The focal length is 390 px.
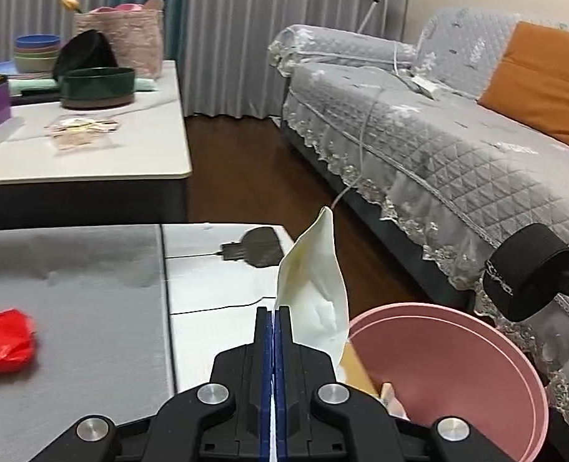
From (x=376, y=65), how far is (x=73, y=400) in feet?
6.034

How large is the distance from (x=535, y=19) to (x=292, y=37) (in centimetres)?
107.2

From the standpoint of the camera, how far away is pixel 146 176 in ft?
1.162

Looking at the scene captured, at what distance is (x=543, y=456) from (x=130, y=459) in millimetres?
701

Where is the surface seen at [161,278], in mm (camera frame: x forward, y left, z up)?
(358, 119, -46)

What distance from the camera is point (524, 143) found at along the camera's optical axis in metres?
0.750

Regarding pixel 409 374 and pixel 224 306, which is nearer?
pixel 224 306

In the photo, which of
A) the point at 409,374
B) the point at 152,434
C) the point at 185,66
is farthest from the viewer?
the point at 185,66

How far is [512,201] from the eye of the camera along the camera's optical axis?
0.571 meters

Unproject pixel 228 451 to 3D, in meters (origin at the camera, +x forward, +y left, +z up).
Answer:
(0.067, 0.011, -0.044)

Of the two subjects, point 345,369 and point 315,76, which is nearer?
point 345,369

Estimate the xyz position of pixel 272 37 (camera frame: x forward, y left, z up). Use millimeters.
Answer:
(2011, 63, 1107)

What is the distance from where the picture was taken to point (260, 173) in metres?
1.485

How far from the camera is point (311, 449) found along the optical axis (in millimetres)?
68

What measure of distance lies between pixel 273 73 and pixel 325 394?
2.273 metres

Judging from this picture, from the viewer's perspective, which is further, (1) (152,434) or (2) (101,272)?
(2) (101,272)

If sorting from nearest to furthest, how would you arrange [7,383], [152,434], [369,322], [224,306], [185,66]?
[152,434] < [7,383] < [224,306] < [369,322] < [185,66]

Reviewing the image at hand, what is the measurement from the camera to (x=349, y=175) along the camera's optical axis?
44.40 inches

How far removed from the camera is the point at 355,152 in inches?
43.37

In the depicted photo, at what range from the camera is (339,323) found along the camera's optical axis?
14.7 cm

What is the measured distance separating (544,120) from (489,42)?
1.903ft

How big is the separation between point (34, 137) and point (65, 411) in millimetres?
362

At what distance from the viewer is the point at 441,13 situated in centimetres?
159.3
